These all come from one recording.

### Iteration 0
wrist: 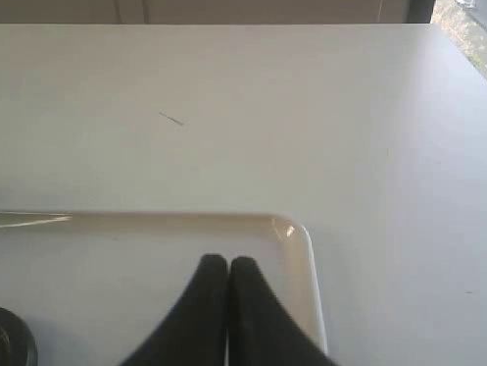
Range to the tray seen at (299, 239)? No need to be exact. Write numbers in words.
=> Three hundred thirty-nine millimetres
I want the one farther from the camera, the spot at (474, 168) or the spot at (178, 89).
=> The spot at (178, 89)

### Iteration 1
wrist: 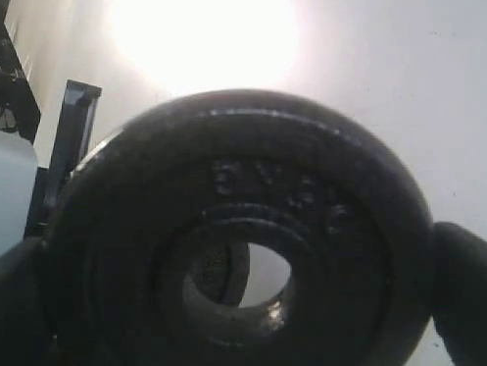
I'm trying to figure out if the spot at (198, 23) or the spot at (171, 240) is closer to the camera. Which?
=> The spot at (171, 240)
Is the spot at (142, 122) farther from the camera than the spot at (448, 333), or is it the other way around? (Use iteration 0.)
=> The spot at (142, 122)
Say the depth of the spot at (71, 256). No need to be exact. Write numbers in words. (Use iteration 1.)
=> Ninety-four millimetres
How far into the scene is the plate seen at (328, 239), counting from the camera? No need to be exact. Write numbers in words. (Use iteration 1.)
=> Ninety-six millimetres
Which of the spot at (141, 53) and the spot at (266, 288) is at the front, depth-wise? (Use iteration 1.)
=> The spot at (266, 288)
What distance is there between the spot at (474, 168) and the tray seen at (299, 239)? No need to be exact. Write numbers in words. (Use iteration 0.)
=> One hundred seventy millimetres
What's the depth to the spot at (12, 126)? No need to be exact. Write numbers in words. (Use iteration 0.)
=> Four hundred seventy-seven millimetres
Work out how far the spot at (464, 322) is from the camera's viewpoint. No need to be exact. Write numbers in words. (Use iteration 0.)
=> Two hundred eighty-eight millimetres
